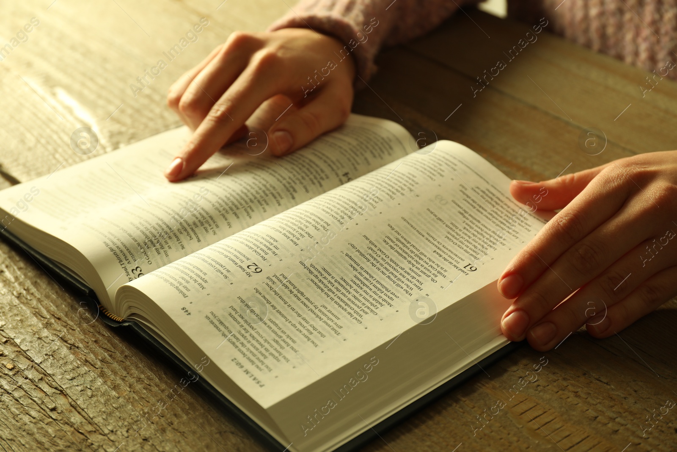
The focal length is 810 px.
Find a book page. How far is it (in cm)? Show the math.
Pixel: (347, 270)
Edge pixels: (171, 338), (533, 209)
Size in the image = √((533 - 171)² + (338 - 209)²) = 384 px
Real size ≈ 19.5 cm
Depth = focal length × real size / size in the image = 810 × 19.5 / 384 = 41.1 cm
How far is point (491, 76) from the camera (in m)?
0.61
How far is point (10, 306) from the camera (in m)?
0.42
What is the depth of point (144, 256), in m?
0.42
